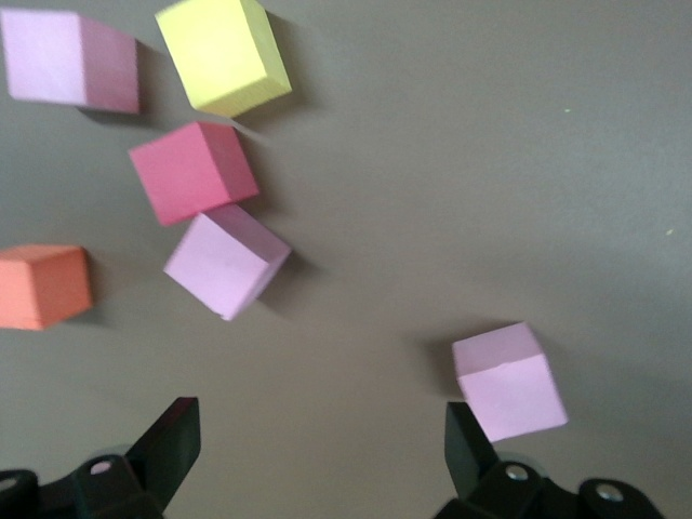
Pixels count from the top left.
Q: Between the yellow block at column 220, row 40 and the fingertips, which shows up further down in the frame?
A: The fingertips
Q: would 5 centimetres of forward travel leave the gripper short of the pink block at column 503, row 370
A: Yes
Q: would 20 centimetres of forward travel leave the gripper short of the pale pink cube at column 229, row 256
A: No
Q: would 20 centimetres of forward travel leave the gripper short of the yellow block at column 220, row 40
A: No
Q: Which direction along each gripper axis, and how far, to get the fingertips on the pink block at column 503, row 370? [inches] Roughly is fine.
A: Right by 5 inches / down by 1 inch / forward by 5 inches
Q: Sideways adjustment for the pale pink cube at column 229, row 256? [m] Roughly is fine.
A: Left by 0.08 metres
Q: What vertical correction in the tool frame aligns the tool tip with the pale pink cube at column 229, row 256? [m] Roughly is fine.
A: Up by 0.05 metres
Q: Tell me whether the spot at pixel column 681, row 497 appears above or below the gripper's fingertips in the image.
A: Below
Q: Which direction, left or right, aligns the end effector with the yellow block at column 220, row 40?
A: Left
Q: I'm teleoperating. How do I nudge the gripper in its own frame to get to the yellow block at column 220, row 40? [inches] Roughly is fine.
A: Left by 3 inches / up by 8 inches / forward by 5 inches
